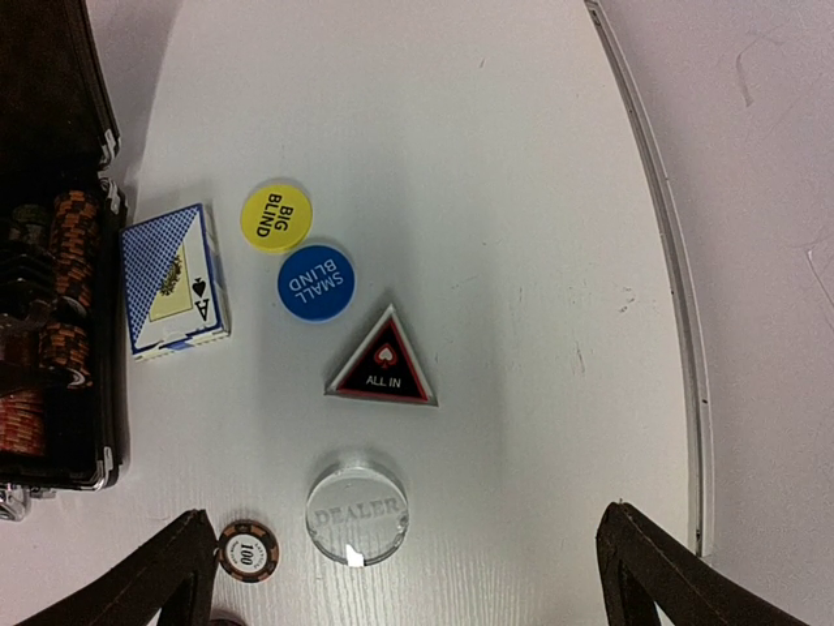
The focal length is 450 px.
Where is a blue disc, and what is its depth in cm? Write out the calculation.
Pixel: (317, 279)
Endpoints: (278, 283), (355, 283)
Size in the image = 355 − 278 = 77 px
Real size ≈ 5.1 cm
Distance from the camera = focal length × real size ÷ size in the image = 450 × 5.1 ÷ 77 = 29.8 cm
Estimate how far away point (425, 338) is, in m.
0.287
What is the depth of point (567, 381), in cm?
29.0
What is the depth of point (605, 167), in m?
0.335
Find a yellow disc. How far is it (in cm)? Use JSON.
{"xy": [276, 218], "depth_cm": 29.1}
